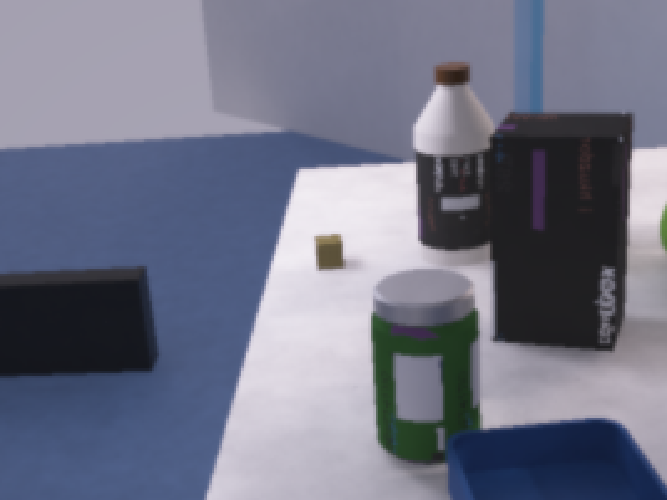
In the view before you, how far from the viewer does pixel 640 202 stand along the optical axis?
1.123m

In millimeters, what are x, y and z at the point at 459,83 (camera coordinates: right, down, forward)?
(104, -137, 961)

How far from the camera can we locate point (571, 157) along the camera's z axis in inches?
30.73

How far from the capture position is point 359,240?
1080 millimetres

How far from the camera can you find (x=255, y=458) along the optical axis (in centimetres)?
70.8

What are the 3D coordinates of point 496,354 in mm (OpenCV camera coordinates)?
(119, 76, 827)

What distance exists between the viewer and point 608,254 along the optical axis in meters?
0.795

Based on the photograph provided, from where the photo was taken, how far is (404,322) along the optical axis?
65.5cm

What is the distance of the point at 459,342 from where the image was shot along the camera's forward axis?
65.9 cm

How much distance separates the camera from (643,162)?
4.085 ft

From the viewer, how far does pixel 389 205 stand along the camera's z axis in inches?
46.16
